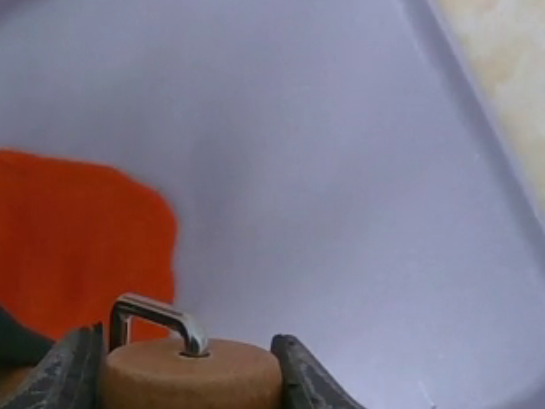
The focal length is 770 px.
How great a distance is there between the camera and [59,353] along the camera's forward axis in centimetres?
12.6

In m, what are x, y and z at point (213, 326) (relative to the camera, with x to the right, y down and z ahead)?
(-0.022, 0.045, 0.277)

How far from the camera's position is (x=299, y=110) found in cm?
27.6

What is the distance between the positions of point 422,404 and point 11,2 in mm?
208

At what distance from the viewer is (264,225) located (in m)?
0.28

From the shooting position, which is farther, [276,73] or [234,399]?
[276,73]

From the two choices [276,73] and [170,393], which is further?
[276,73]

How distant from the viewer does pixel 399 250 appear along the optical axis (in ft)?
0.91

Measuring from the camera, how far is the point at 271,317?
0.28 metres

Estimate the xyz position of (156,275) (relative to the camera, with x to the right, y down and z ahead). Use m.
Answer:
(-0.043, 0.026, 0.275)

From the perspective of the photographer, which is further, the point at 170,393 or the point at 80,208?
the point at 80,208

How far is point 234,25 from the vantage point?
10.87 inches

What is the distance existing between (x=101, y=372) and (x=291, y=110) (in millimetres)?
175

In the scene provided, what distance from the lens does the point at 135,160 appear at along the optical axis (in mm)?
277

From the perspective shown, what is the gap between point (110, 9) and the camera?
0.906 feet

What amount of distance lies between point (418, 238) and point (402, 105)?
47 mm

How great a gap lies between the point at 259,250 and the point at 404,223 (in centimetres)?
5.2

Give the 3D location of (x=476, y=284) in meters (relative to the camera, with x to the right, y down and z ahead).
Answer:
(0.072, 0.029, 0.277)

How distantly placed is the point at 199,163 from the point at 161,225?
26 mm

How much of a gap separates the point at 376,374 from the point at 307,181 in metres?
0.07

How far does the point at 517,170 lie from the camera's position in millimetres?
271
